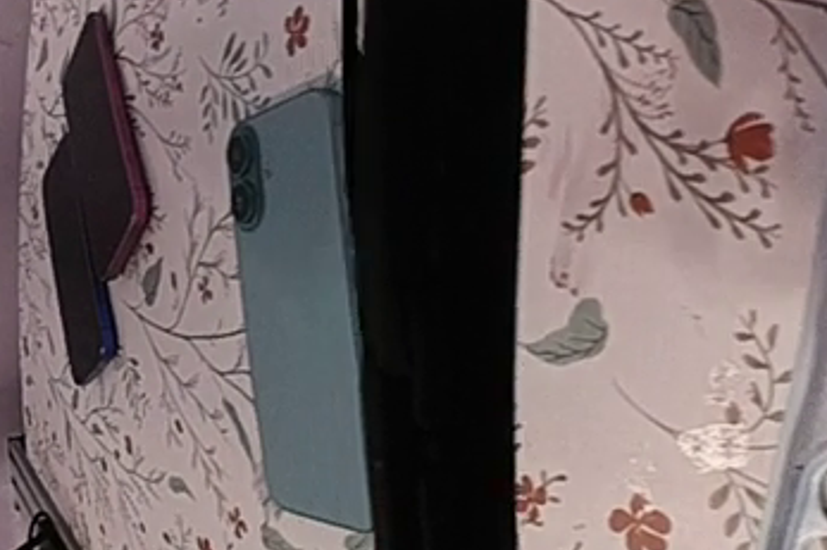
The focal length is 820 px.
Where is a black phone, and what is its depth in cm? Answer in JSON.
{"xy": [82, 291], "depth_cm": 44.0}
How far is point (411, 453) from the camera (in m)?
0.060
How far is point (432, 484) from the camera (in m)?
0.061
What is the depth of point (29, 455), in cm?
62.4
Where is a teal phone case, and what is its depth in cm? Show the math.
Pixel: (284, 148)
Edges: (282, 101), (311, 514)
Size in pixels = √((311 − 282)² + (514 − 101)²) = 414 px
Real size ≈ 14.7 cm
Depth = focal length × real size ÷ size in pixels = 820 × 14.7 ÷ 414 = 29.1 cm
